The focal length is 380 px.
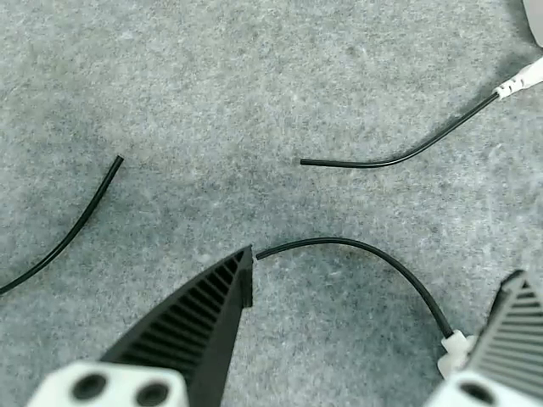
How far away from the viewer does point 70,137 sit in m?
0.251

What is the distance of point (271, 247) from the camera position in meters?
0.222

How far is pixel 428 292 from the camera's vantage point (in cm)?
20.6

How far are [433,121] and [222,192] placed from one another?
0.133 m

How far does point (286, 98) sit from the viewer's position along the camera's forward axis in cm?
24.2

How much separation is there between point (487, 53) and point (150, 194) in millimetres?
225

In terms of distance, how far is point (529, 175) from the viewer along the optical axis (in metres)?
0.218

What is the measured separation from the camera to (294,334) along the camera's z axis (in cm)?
21.0

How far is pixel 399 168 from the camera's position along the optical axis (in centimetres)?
22.6

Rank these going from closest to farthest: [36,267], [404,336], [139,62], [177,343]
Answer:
1. [177,343]
2. [404,336]
3. [36,267]
4. [139,62]

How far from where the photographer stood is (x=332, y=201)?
0.225 m

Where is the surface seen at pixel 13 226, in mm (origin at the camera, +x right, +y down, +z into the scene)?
(-162, 15, 241)

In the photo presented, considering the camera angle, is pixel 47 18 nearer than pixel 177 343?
No

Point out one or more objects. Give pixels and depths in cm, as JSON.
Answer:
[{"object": "loose plug", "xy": [454, 349], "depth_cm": 19.0}]

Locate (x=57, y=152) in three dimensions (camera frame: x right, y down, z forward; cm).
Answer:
(-13.9, -3.3, 24.9)

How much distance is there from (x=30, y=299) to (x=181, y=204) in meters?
0.106

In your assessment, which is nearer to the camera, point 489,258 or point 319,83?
point 489,258

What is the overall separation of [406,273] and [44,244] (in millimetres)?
215
